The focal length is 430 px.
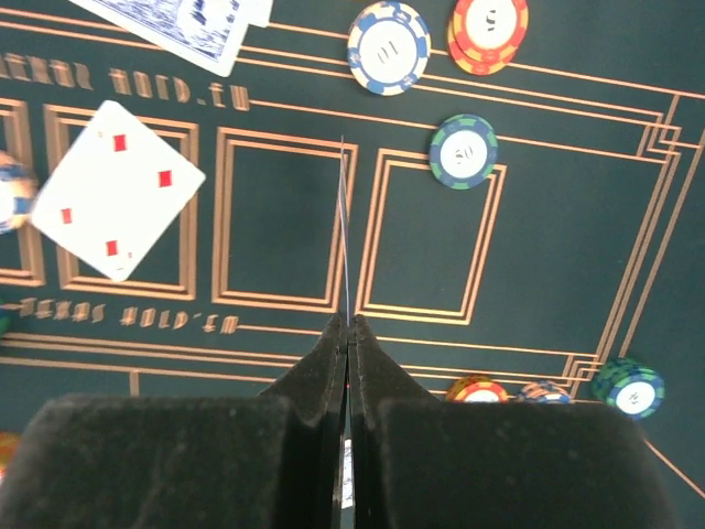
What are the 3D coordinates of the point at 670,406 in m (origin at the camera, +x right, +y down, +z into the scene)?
(0.249, 0.108, 0.335)

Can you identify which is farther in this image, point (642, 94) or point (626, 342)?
point (626, 342)

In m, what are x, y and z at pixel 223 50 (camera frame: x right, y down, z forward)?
(-0.069, -0.117, 0.229)

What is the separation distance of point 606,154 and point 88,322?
1.124ft

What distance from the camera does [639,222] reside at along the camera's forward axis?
281 mm

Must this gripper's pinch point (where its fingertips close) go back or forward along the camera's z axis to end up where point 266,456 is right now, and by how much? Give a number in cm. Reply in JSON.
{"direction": "back", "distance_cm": 11.6}

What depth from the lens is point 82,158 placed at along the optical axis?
24.1 cm

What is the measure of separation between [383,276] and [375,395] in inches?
7.87

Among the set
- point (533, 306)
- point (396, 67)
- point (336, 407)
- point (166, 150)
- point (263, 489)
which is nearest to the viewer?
point (263, 489)

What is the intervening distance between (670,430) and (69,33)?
49.1cm

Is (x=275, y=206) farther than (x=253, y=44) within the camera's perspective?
Yes

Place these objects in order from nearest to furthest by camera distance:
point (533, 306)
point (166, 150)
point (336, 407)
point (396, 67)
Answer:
point (336, 407), point (396, 67), point (166, 150), point (533, 306)

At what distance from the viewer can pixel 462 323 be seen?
0.30 m

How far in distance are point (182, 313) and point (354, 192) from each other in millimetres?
135

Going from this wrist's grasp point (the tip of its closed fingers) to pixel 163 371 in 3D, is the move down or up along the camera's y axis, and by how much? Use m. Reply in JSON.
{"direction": "down", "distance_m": 0.050}

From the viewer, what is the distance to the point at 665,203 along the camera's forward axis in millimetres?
278

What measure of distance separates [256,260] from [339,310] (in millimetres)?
63

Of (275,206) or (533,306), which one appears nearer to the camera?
(275,206)

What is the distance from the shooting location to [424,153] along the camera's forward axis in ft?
0.84

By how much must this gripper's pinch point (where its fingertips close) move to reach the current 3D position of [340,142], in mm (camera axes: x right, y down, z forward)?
(-6, -93, 101)

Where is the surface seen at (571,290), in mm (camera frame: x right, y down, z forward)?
(149, 15, 294)

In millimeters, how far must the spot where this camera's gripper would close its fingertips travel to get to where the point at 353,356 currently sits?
44

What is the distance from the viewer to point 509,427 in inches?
1.30

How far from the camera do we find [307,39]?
0.23m

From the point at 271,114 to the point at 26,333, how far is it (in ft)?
0.69

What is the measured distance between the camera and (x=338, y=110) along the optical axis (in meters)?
0.24

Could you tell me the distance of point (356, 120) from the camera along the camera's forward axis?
246 millimetres
